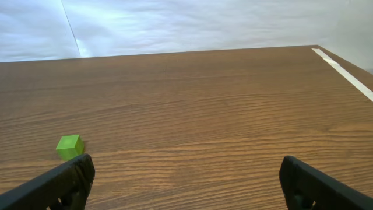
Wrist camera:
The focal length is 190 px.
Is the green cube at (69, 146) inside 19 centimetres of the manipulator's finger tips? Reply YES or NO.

NO

